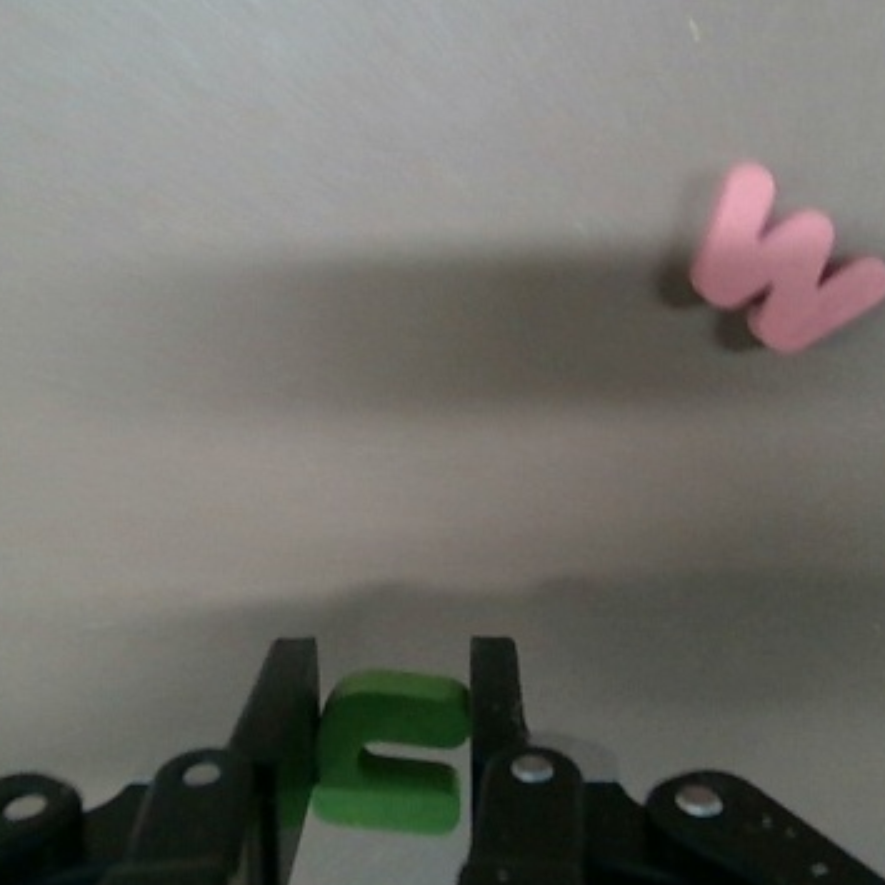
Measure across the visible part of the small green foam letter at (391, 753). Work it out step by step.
True size ≈ 2.4 cm
Endpoints: (384, 830), (400, 671)
Size in pixels = sqrt((400 - 384)^2 + (830 - 671)^2) = 160 px
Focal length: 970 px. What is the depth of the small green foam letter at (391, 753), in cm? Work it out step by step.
Depth = focal length * true size / size in pixels = 970 * 2.4 / 160 = 14.6 cm
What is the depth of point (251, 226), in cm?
18.1
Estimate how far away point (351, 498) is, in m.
0.192
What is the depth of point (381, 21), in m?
0.174
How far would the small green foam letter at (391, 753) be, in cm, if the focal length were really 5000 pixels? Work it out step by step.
Depth = focal length * true size / size in pixels = 5000 * 2.4 / 160 = 75.0 cm
